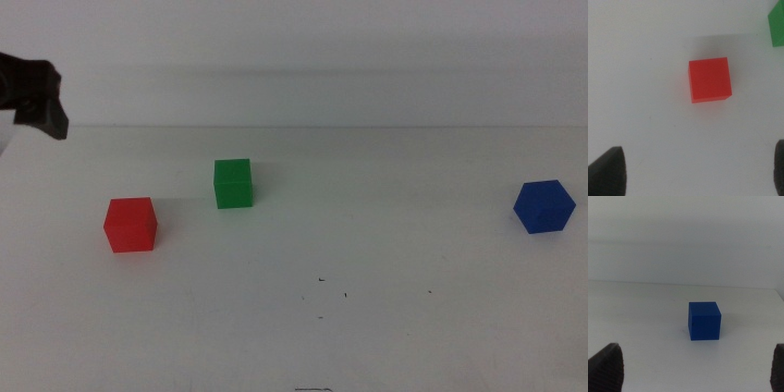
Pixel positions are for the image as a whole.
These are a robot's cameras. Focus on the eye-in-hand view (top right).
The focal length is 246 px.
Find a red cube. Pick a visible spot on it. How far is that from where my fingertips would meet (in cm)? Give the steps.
Where the fingertips would meet: pixel (704, 158), depth ≈ 11.9 cm
Red cube: pixel (709, 80), depth ≈ 30.5 cm
Ahead = object depth − fingertip depth = 30.5 − 11.9 = 18.6 cm
Right of the fingertips ≈ 1.2 cm
Down from the fingertips ≈ -5.2 cm
Distance = √(ahead² + right² + down²) = √(18.6² + 1.2² + (-5.2)²) = 19.4 cm
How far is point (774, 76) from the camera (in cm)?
36.5
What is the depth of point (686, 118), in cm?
35.1
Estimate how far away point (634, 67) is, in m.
0.359
